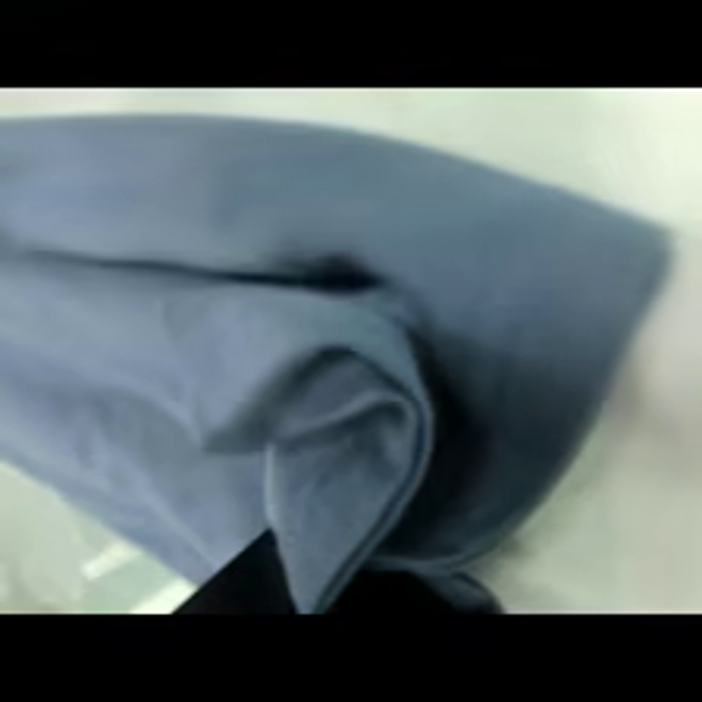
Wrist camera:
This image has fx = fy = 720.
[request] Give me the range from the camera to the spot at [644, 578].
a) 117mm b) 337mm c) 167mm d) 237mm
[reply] c) 167mm
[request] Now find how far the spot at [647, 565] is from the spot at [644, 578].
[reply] 4mm
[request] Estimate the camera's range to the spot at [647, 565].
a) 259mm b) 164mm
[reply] b) 164mm
